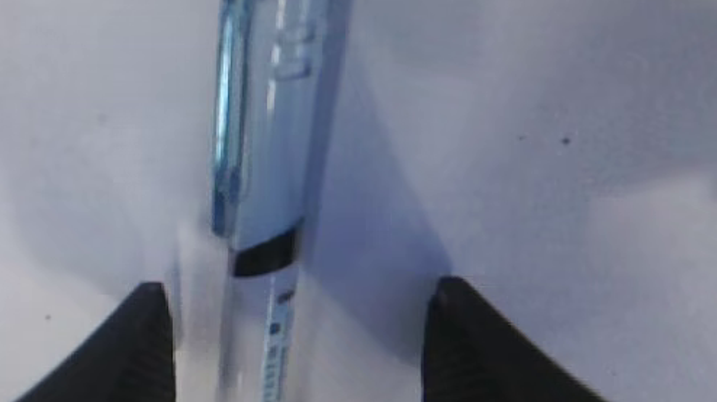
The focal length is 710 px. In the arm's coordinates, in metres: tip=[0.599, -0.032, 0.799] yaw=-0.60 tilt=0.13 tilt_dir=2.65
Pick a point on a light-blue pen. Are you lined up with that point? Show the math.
Light-blue pen: at (275, 0)
Where the gripper would land: (294, 300)
Error right in the image ~ -0.003 m
Error up in the image ~ 0.052 m
Image right, in the arm's axes = (cos(yaw), sin(yaw)) = (cos(-0.60), sin(-0.60)) = (0.825, -0.565)
Image up, in the arm's axes = (-sin(yaw), cos(yaw)) = (0.565, 0.825)
Move = error right * image right + error up * image up = -0.003 * (0.825, -0.565) + 0.052 * (0.565, 0.825) = (0.027, 0.045) m
Goal = tip + move = (0.599, -0.032) + (0.027, 0.045) = (0.626, 0.013) m
Distance to move = sqrt(0.027**2 + 0.045**2) = 0.052 m
Lined up (within 0.02 m)? 0.052 >= 0.02, so no
